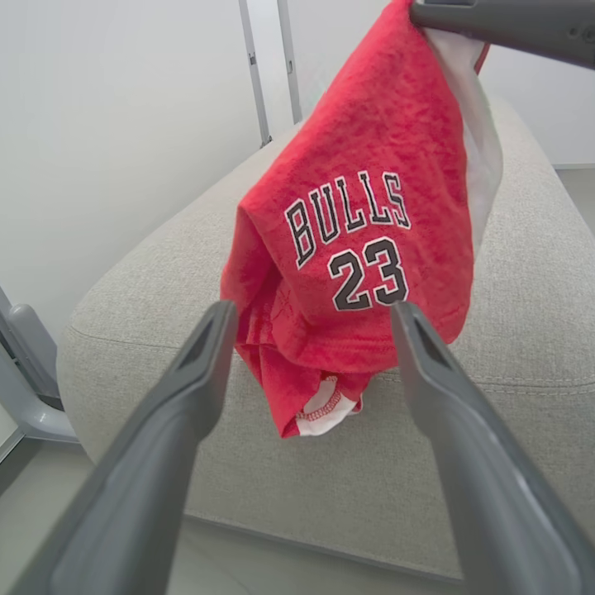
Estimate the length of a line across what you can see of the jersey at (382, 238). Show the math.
Real size ≈ 11.3 cm
Edges: (275, 159), (469, 303)
Apparent size = √((469 - 275)² + (303 - 159)²) = 242 px
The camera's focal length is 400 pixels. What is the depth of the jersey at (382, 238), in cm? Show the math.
Depth = focal length × real size / apparent size = 400 × 11.3 / 242 = 18.7 cm
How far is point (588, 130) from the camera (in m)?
1.271
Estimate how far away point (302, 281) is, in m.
0.169
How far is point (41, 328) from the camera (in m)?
0.642
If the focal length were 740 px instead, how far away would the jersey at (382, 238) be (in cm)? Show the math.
Depth = focal length × real size / apparent size = 740 × 11.3 / 242 = 34.6 cm
